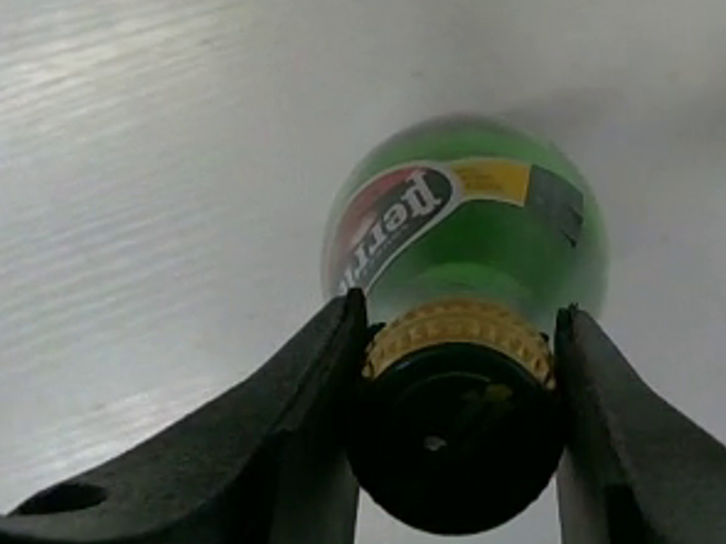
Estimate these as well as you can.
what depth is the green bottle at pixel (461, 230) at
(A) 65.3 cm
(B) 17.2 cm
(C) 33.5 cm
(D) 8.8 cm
(B)

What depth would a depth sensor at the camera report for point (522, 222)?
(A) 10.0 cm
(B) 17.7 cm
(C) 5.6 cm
(B)

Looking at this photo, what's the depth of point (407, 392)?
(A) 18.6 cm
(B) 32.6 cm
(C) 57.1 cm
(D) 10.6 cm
(D)

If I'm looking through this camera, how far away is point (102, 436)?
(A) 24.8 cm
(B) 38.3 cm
(B)

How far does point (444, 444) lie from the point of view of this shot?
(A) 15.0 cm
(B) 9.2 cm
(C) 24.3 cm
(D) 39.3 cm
(B)

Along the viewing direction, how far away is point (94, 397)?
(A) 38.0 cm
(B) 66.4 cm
(A)

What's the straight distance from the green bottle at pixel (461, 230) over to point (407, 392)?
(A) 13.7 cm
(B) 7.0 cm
(B)

